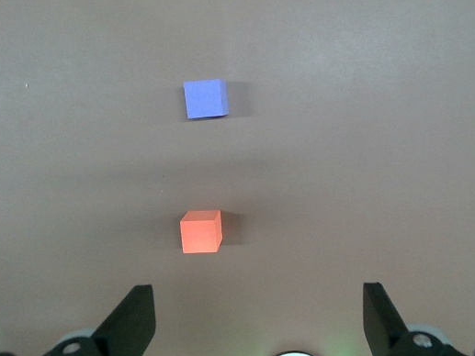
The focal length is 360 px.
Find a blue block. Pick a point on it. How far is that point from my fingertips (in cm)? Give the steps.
Where the fingertips would meet: pixel (259, 290), depth ≈ 16.4 cm
Blue block: pixel (205, 95), depth ≈ 59.3 cm
Ahead = object depth − fingertip depth = 59.3 − 16.4 = 42.9 cm
Right of the fingertips ≈ -11.8 cm
Down from the fingertips ≈ -16.9 cm
Distance = √(ahead² + right² + down²) = √(42.9² + (-11.8)² + (-16.9)²) = 47.6 cm
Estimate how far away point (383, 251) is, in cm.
69.5
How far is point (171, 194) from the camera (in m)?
0.684
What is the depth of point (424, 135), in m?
0.649
